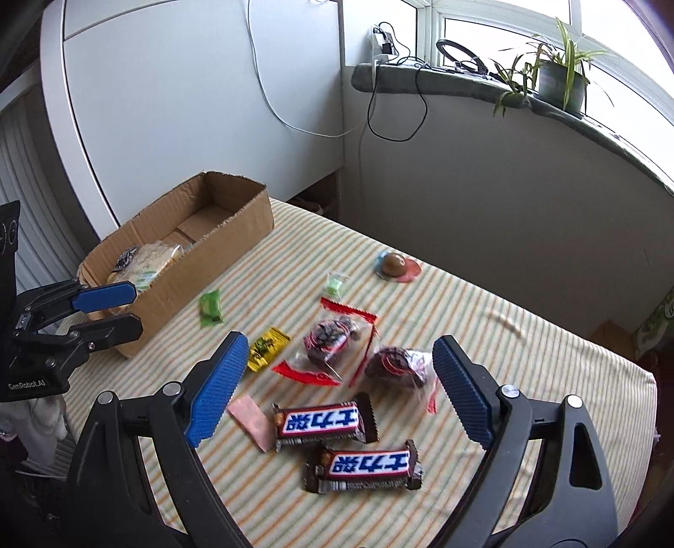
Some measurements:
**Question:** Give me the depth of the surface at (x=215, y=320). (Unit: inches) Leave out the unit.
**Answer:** 9.5

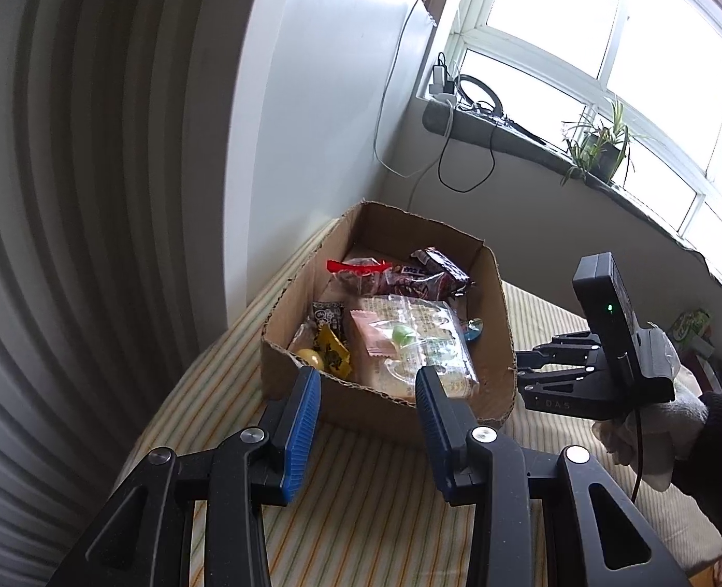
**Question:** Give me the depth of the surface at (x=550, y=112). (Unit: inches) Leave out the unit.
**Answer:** 44.2

